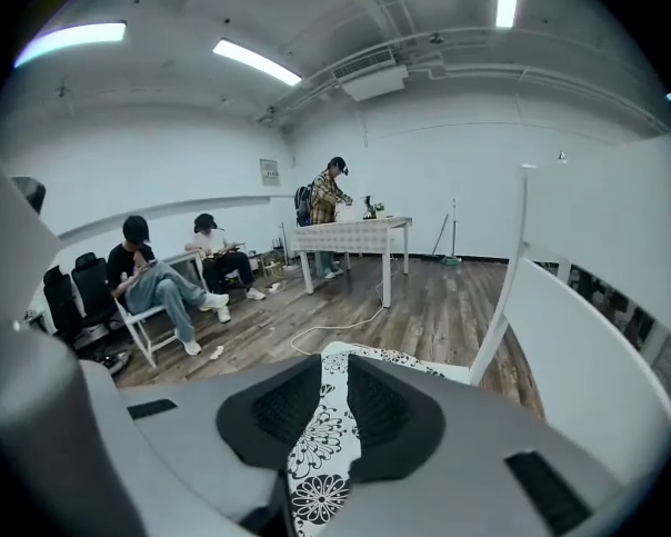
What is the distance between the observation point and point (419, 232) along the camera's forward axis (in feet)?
8.645

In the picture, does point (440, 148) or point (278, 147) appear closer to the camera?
point (440, 148)

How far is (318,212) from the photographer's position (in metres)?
2.037

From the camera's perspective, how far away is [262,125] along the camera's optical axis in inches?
104.18

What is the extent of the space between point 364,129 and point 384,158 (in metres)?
0.686

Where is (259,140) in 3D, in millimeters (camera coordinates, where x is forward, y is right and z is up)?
(2675, -1507, 2548)

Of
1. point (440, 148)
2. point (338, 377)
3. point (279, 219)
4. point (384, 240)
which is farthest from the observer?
point (279, 219)

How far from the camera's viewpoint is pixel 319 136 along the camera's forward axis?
2.932 meters

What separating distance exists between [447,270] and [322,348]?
1.973m

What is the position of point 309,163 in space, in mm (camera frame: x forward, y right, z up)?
(3272, -566, 2279)

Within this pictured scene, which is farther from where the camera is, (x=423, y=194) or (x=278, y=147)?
(x=278, y=147)

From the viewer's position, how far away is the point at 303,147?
10.494 feet

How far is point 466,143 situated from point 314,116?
2.937m

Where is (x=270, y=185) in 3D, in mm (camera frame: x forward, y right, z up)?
(3079, -1325, 1707)

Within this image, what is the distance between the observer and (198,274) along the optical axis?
169.6 cm

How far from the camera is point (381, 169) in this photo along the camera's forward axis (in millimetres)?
2600

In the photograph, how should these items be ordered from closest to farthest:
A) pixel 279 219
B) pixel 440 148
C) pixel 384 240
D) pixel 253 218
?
1. pixel 384 240
2. pixel 440 148
3. pixel 253 218
4. pixel 279 219

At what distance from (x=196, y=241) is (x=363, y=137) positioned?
10.337ft

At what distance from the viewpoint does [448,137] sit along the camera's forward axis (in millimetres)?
1870

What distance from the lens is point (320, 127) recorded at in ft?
9.350

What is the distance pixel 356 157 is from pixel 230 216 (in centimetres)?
249.3

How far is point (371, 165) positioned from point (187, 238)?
3.253 meters

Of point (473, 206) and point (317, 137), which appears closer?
point (473, 206)
